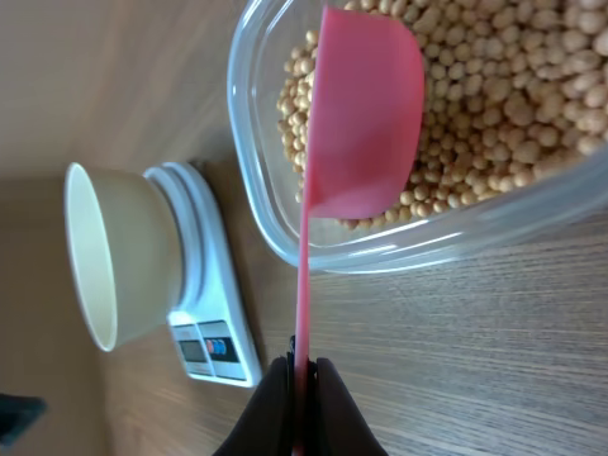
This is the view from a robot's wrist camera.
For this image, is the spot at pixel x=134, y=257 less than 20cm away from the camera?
no
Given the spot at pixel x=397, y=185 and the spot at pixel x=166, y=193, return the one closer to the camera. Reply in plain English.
The spot at pixel x=397, y=185, I think.
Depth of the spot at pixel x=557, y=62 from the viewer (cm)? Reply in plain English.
It's roughly 11.9cm from the lens.
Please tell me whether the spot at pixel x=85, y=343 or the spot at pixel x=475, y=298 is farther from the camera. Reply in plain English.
It would be the spot at pixel x=85, y=343.
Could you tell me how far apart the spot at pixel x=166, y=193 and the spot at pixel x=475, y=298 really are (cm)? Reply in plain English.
About 27.1cm apart.
